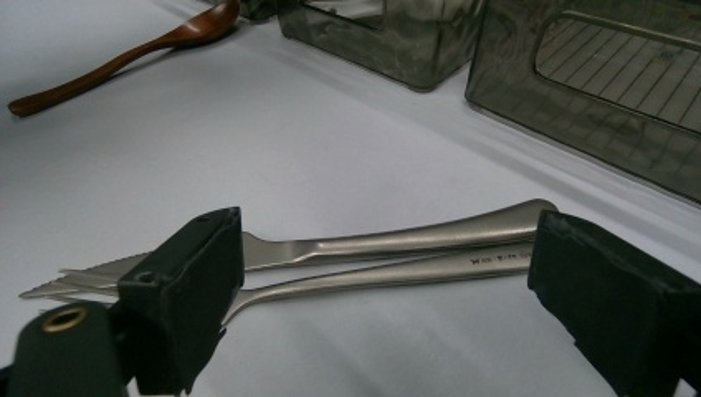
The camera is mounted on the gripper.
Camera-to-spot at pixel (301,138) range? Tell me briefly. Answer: It's 0.208 m away.
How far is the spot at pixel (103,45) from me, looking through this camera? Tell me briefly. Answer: It's 0.311 m away.
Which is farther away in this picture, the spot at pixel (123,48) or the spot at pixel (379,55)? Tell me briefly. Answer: The farther one is the spot at pixel (123,48).
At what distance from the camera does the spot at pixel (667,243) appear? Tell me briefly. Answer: 0.147 m or so.
